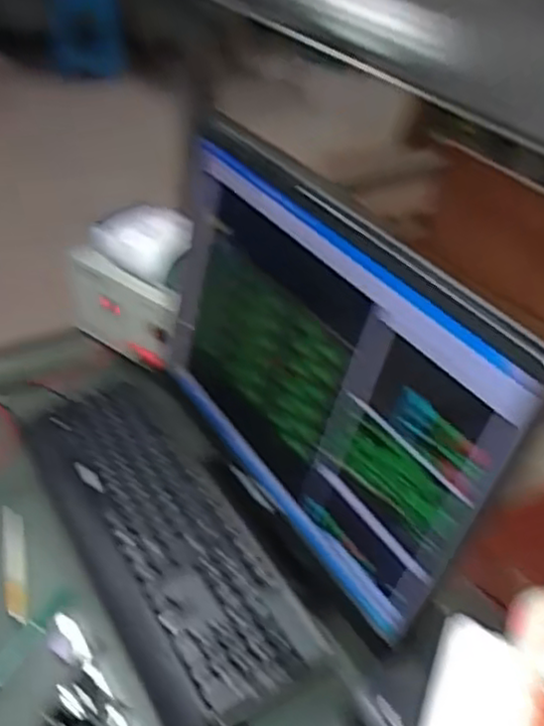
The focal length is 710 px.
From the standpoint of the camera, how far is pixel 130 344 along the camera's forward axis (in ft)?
3.07

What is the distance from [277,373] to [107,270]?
356mm

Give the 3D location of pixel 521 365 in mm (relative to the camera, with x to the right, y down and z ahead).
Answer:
(146, 3, 441)

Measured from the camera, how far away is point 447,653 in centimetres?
51.6

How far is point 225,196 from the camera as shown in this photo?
0.69 m

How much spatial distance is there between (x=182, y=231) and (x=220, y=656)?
52.0cm

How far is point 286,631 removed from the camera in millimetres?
623

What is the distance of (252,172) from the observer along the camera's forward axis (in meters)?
0.67

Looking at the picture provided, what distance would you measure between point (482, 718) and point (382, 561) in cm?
13.2

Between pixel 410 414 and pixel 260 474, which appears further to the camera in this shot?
pixel 260 474

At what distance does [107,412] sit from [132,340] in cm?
13.9

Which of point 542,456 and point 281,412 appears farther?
point 542,456

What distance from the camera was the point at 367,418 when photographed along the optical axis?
1.834 feet

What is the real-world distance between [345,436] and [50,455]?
1.258 feet

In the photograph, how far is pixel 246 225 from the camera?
0.68 meters

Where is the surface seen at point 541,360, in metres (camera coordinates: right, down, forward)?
(0.153, 0.000, 0.428)

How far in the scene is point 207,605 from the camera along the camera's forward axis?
62.8cm

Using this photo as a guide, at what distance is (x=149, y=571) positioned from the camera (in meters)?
0.66

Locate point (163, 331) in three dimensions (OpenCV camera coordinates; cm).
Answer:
(-13.6, -3.9, 88.2)

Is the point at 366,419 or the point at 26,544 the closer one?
the point at 366,419

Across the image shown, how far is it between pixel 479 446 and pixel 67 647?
396 millimetres

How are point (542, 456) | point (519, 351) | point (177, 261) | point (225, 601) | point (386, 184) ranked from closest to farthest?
point (519, 351), point (225, 601), point (177, 261), point (542, 456), point (386, 184)

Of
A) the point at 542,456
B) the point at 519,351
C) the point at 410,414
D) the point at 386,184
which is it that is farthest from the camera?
the point at 386,184
